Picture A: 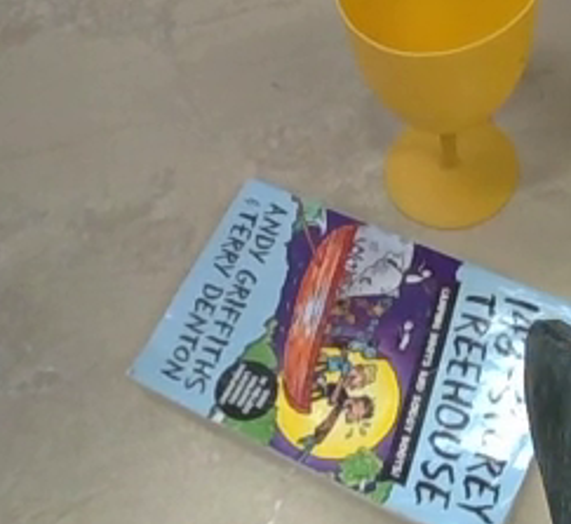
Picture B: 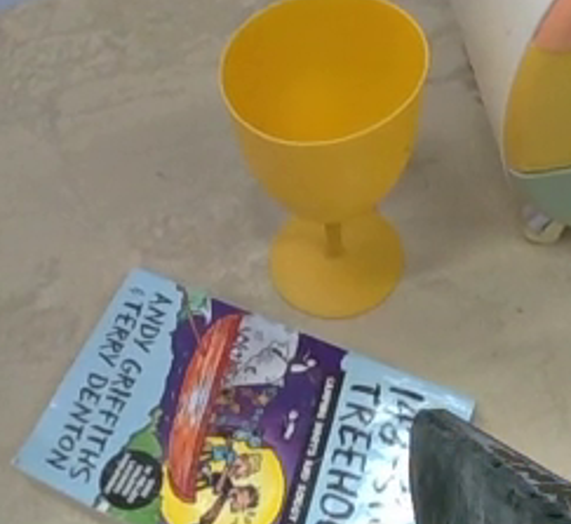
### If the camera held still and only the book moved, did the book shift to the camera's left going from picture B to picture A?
No

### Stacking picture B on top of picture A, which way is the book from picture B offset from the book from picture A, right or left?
Left

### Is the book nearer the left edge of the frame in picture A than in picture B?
No

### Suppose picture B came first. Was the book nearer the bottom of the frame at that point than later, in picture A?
Yes

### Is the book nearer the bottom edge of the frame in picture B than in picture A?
Yes

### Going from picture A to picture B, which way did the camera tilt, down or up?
Up

